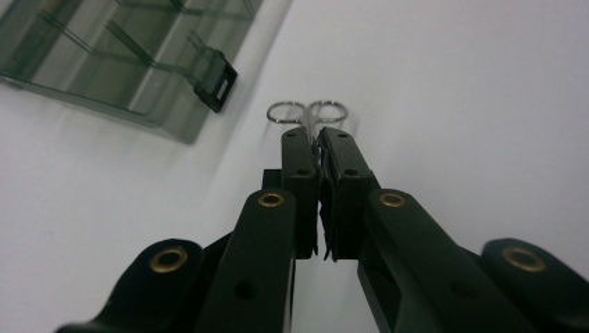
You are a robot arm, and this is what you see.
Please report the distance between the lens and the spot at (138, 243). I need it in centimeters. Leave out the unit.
17.1
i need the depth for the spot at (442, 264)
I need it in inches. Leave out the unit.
2.2
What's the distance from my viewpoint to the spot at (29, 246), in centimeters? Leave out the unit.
19.0
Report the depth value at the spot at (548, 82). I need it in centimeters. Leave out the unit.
14.3
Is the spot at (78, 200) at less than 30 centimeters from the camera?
Yes
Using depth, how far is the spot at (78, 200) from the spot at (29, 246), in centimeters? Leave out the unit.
4.1
